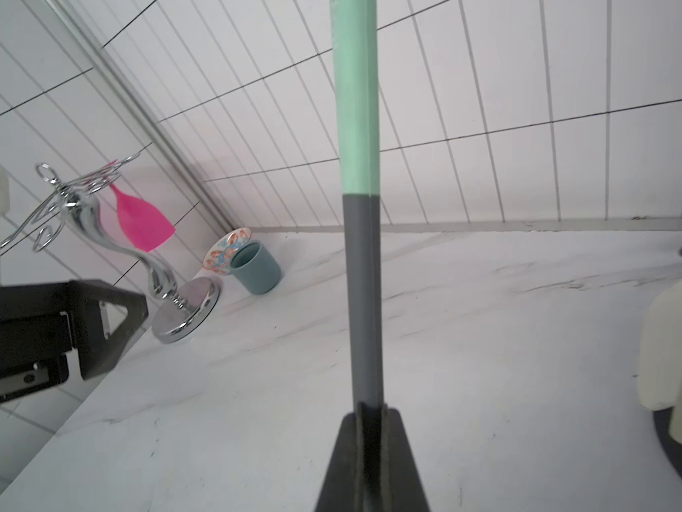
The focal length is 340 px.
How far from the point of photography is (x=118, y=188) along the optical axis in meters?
0.785

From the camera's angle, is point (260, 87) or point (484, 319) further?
point (260, 87)

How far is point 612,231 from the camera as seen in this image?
0.401 metres

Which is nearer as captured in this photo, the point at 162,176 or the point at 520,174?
the point at 520,174

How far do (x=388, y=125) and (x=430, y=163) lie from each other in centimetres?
8.6

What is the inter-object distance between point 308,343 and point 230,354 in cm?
15.3

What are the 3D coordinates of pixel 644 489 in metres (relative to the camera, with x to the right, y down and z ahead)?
(0.235, 0.168, 0.249)

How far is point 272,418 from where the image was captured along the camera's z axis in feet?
1.519

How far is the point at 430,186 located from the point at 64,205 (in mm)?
598

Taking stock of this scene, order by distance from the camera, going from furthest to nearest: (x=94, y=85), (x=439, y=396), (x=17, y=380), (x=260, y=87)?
(x=94, y=85)
(x=260, y=87)
(x=439, y=396)
(x=17, y=380)

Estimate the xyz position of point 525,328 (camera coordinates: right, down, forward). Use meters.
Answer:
(0.213, 0.078, 0.376)

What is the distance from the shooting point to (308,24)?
0.465 metres

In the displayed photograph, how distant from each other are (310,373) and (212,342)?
0.795ft

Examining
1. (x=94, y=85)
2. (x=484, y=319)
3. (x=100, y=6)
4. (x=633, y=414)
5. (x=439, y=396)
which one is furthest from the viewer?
(x=94, y=85)

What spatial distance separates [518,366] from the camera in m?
0.352

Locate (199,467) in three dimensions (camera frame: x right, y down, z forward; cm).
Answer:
(-18.0, 25.4, 46.7)

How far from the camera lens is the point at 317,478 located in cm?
38.2

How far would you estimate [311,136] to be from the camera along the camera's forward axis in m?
0.606

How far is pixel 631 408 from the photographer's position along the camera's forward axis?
283 millimetres

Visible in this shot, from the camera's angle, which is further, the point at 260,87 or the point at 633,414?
the point at 260,87

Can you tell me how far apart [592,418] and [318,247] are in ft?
1.656

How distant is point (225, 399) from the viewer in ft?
1.726

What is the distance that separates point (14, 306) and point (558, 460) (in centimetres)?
42.2
